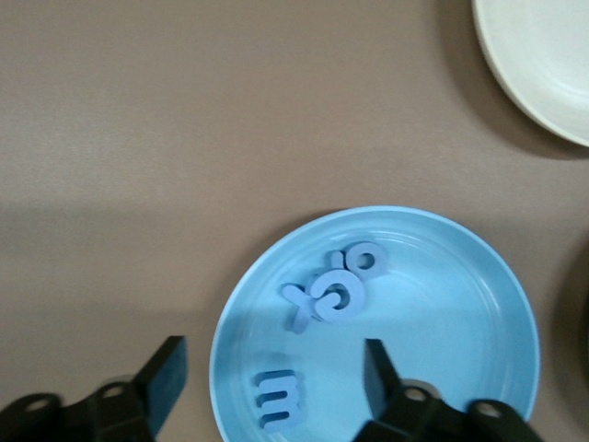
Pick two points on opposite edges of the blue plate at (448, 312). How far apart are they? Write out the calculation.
Actual size ≈ 18.4 cm
Opposite edges: (213, 342), (527, 302)
Size in pixels = sqrt((527 - 213)^2 + (342 - 302)^2) = 317 px
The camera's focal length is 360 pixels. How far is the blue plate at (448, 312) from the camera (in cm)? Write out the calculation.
Depth = focal length * actual size / size in pixels = 360 * 18.4 / 317 = 20.9 cm
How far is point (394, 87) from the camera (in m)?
0.222
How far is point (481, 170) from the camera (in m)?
0.229
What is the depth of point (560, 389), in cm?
24.5
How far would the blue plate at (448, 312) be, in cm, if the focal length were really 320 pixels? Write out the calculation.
Depth = focal length * actual size / size in pixels = 320 * 18.4 / 317 = 18.6 cm
